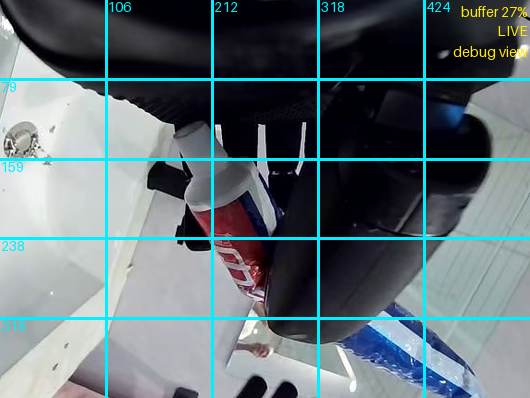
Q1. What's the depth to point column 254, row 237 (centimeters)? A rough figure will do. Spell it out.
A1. Nine centimetres.

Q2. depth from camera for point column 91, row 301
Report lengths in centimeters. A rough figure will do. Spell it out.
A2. Fifty centimetres.

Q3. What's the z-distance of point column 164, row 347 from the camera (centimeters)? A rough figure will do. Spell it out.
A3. Sixty-seven centimetres.

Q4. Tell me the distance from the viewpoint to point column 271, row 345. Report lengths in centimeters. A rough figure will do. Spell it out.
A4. Sixty-six centimetres.

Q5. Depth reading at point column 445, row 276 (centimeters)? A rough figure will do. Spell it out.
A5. Sixty-one centimetres.

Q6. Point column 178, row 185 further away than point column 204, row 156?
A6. Yes.

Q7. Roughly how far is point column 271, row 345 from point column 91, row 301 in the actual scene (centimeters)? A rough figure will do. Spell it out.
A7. Thirty-nine centimetres.

